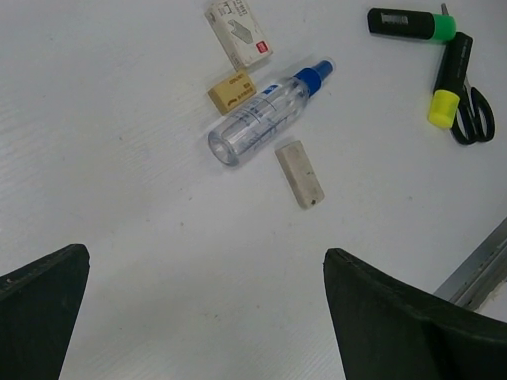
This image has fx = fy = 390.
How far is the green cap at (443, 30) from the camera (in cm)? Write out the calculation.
Physical size: about 2.4 cm
Opposite edges: (442, 40), (445, 15)
Size in the image = sqrt((445 - 442)^2 + (40 - 15)^2) = 25 px
Depth = focal length * physical size / size in the image = 390 * 2.4 / 25 = 37.4 cm
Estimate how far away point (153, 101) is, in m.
0.286
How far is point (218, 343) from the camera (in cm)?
29.1
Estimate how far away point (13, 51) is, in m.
0.252
